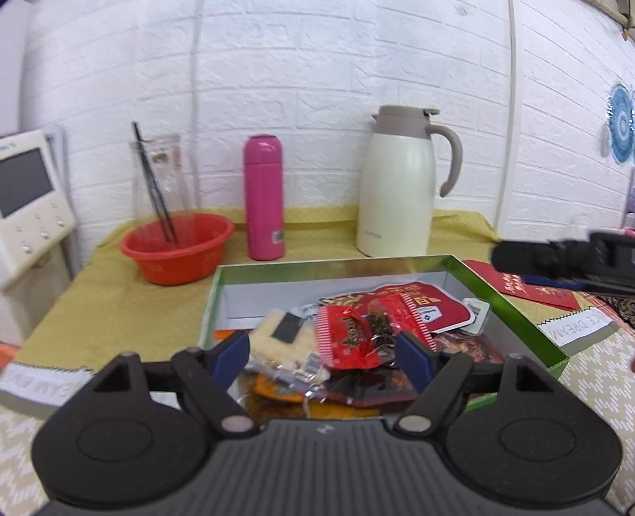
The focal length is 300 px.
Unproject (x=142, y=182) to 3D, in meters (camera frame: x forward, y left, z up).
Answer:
(0.360, 0.243, 0.104)

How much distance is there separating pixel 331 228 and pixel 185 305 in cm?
31.3

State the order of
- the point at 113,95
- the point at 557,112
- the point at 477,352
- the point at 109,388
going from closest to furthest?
the point at 109,388 < the point at 477,352 < the point at 113,95 < the point at 557,112

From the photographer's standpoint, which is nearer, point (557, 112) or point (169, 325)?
point (169, 325)

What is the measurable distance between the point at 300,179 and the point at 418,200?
215 millimetres

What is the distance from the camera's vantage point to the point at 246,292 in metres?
0.326

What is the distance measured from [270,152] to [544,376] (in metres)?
0.432

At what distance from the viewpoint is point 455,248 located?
558 mm

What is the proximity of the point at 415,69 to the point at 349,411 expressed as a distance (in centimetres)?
57.7

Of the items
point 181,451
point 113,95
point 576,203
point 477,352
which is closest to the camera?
point 181,451

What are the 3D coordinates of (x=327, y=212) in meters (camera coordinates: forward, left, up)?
(0.564, -0.018, 0.085)

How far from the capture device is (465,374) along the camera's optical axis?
0.079 m

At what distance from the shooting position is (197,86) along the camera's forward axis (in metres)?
0.435

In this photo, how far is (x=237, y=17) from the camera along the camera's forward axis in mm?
391

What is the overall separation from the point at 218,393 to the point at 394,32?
0.615m

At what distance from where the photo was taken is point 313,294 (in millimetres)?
339

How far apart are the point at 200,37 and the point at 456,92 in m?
0.504

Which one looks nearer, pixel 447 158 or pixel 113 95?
pixel 113 95

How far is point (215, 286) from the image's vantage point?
271 mm

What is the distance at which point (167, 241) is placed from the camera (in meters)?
0.418

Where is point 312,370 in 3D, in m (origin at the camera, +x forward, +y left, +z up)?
(0.192, 0.004, -0.074)

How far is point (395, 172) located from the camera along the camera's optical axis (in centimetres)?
44.8

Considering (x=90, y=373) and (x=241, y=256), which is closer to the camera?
(x=90, y=373)
